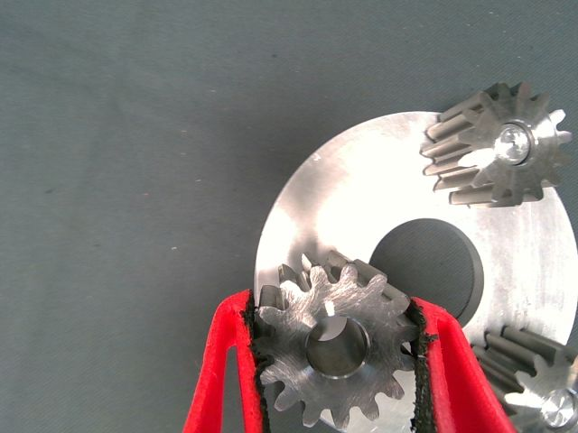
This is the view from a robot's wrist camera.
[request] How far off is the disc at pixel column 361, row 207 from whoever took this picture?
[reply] Approx. 5.4 inches
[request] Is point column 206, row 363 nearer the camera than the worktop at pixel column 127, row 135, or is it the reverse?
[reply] Point column 206, row 363
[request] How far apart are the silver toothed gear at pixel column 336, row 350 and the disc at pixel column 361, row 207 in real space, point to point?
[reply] Approx. 2.4 inches
